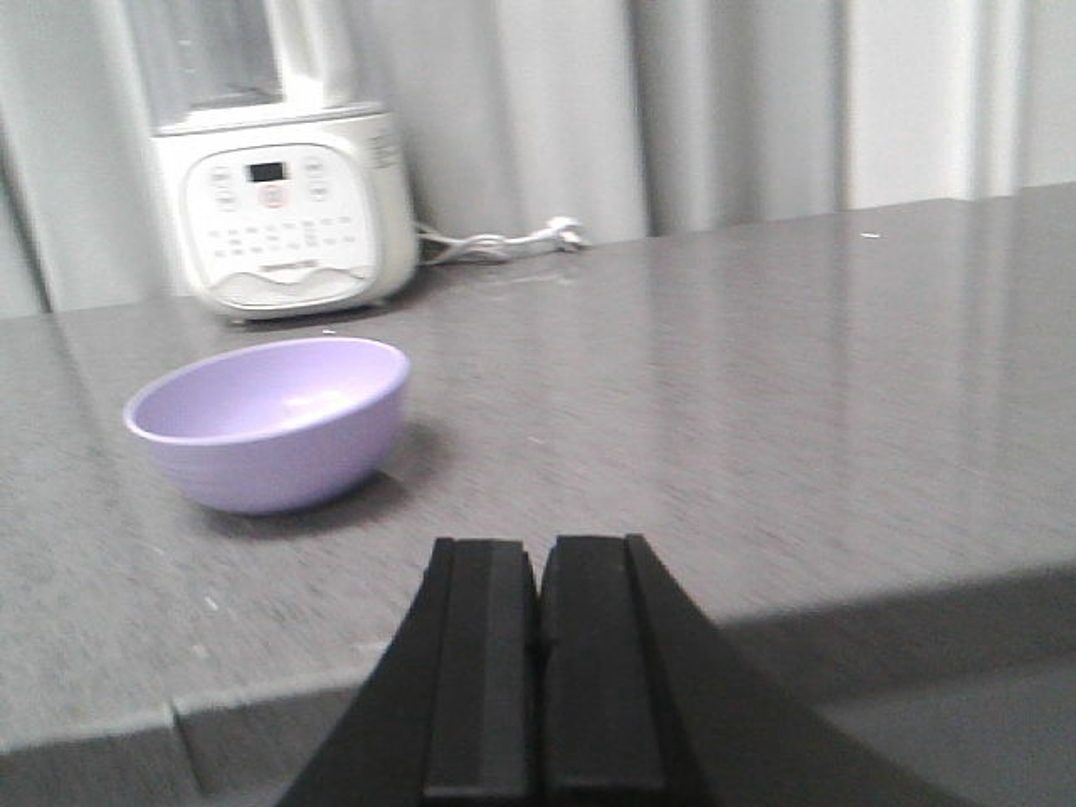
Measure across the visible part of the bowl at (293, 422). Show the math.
Physical size ≈ 11.3 cm
Opposite edges: (150, 456), (400, 398)
Size in the image = sqrt((400 - 150)^2 + (456 - 398)^2) = 257 px
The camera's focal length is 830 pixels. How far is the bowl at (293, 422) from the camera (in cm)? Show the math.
Distance = focal length * physical size / size in the image = 830 * 11.3 / 257 = 36.5 cm
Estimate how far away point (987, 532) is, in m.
0.34
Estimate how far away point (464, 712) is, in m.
0.08
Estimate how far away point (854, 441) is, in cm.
42.2
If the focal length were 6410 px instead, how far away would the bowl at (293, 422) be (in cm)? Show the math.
Distance = focal length * physical size / size in the image = 6410 * 11.3 / 257 = 281.8 cm
